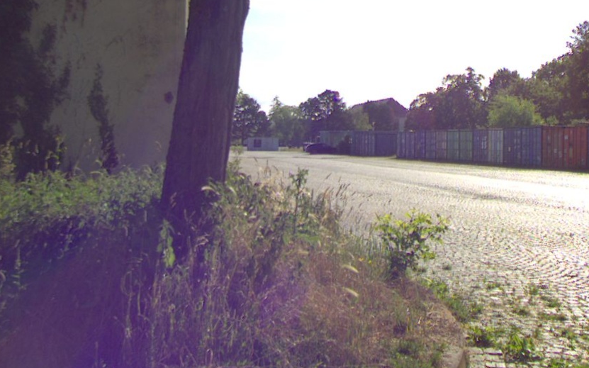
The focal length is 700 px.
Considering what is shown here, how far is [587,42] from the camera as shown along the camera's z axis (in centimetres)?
7324

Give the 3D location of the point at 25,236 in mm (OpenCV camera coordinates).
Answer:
(-1932, 358, 5098)

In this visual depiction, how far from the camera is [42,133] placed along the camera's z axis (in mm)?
9270

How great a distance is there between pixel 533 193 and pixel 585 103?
5329 cm

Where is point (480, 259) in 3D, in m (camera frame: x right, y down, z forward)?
(2.37, 0.92, 9.03)

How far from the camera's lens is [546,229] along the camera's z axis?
11798mm

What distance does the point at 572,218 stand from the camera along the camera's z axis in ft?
46.0

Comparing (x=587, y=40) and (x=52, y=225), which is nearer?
(x=52, y=225)

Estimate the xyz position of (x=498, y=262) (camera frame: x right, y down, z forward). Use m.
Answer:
(2.55, 0.93, 8.85)

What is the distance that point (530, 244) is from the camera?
1013 centimetres

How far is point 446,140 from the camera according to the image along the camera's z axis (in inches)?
2354

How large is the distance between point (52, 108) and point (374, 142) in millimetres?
70726

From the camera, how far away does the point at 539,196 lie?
803 inches

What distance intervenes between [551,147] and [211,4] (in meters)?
43.0

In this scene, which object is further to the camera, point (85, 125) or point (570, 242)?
point (570, 242)

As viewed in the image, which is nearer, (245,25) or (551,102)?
(245,25)

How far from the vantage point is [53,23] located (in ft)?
30.2

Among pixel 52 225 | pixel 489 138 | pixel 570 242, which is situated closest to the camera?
pixel 52 225

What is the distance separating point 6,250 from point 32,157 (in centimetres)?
467

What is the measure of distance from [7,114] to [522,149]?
43.2 metres

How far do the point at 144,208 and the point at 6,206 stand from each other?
1464 mm

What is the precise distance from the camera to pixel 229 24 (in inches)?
191

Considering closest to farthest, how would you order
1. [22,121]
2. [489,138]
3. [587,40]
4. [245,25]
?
1. [245,25]
2. [22,121]
3. [489,138]
4. [587,40]
